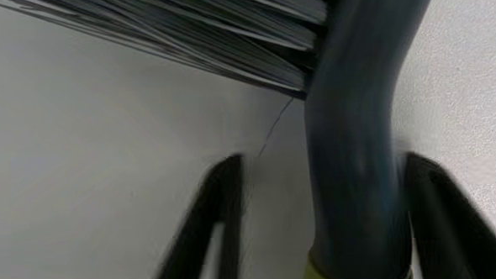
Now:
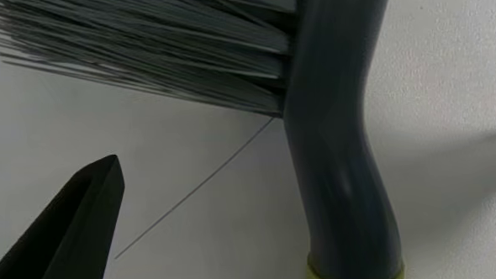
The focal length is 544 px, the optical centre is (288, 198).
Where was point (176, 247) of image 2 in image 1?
[129, 245]
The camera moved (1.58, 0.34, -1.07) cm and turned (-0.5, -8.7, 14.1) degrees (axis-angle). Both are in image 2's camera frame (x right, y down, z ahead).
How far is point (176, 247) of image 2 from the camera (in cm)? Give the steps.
Same point in image 1: (129, 245)
Lens distortion: small
Without the rotation = (129, 245) rotated by (0.5, 8.7, -14.1) degrees = (230, 265)
Parallax in x = 230 - 176 = 54 px
Pixels from centre = 230 - 288 = -58 px
Depth = (focal length · move right - pixels from centre · move ahead) / parallax = (544 · 1.58 - (-58) · (-1.07)) / 54 = (859.52 - 62.06) / 54 = 797.46 / 54 = 14.8 cm
